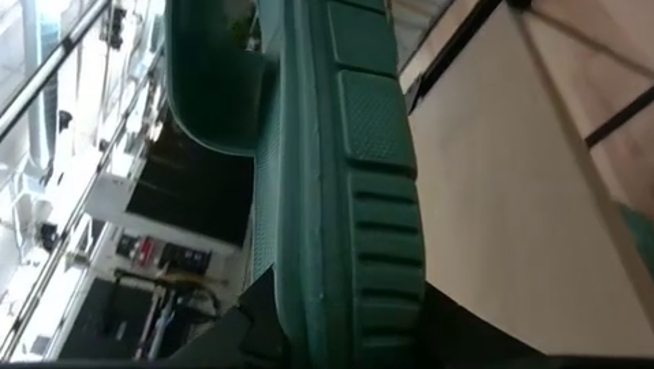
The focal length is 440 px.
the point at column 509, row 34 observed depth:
0.281 metres.
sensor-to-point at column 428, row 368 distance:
0.064 metres.
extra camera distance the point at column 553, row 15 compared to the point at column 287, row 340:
0.417 metres.
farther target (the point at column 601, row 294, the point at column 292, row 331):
The point at column 601, row 294.
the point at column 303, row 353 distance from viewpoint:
0.071 metres.
